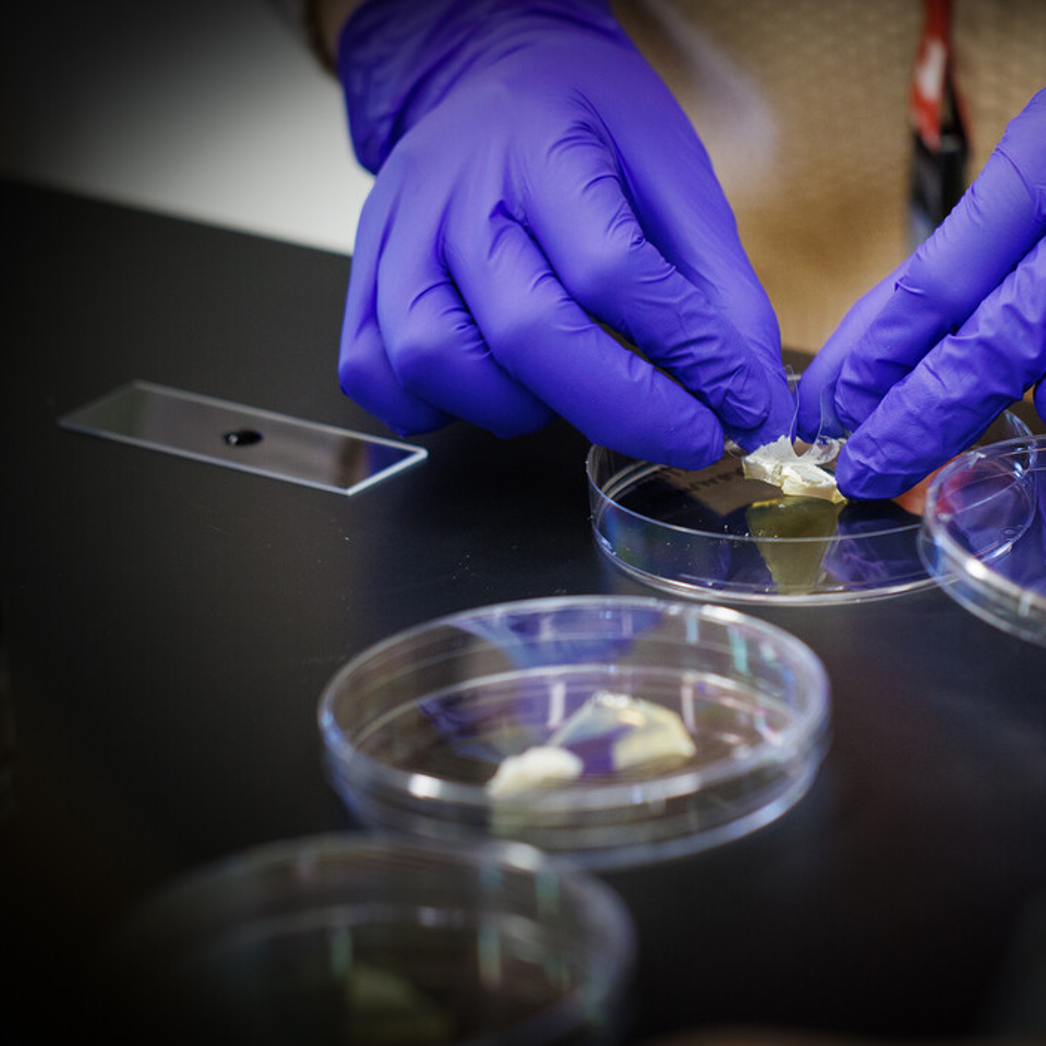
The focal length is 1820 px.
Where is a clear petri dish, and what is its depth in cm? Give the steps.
Location: (581, 728)
Edges: (323, 734), (825, 719)
Size in pixels = sqrt((825 - 323)^2 + (734 - 719)^2) = 502 px
Actual size ≈ 9.0 cm
Depth = focal length * actual size / size in pixels = 1820 * 9.0 / 502 = 32.6 cm
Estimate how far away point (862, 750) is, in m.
0.33
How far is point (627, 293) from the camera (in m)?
0.41
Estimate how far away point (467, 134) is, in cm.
44.1
